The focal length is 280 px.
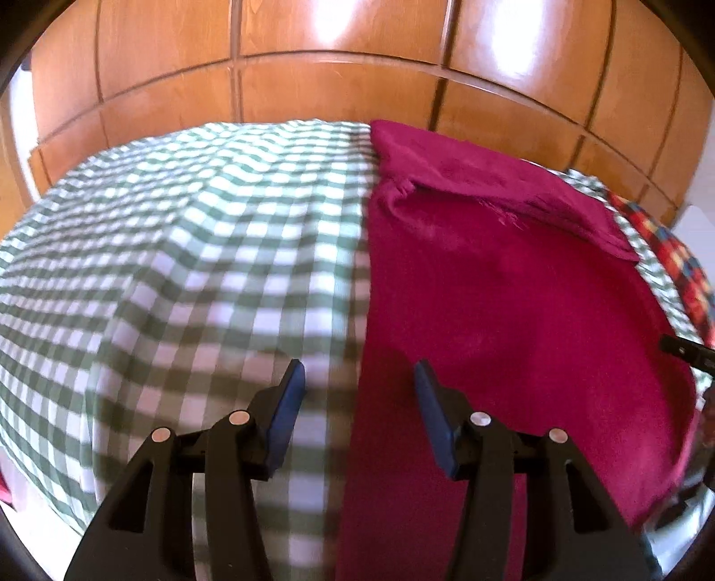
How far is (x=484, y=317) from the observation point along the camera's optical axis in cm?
15.5

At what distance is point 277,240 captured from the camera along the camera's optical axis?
0.196 metres

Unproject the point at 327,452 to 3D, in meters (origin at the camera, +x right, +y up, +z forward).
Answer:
(-0.014, -0.067, 0.108)

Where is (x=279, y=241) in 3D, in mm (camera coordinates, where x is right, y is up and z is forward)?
(-58, 43, 195)

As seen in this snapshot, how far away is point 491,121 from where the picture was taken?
1.426ft

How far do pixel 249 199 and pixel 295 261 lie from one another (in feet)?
0.328

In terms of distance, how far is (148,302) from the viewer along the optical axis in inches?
5.17

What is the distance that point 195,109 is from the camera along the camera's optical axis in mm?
392

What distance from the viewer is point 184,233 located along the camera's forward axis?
6.82 inches

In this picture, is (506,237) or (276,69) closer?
(506,237)

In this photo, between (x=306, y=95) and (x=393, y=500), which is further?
(x=306, y=95)

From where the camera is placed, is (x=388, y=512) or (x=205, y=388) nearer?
(x=388, y=512)

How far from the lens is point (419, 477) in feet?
0.320

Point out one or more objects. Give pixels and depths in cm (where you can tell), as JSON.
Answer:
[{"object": "plaid cloth", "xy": [679, 263]}, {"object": "wooden panels", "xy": [339, 80], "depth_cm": 38.9}, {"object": "checked cloth", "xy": [178, 250], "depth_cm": 16.4}, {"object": "magenta garment", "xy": [514, 286], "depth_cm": 17.4}]

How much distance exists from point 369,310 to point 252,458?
104 mm

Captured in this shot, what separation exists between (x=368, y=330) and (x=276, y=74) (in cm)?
51.4

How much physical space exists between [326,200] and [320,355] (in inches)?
5.91

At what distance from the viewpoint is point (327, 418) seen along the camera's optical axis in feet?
0.387
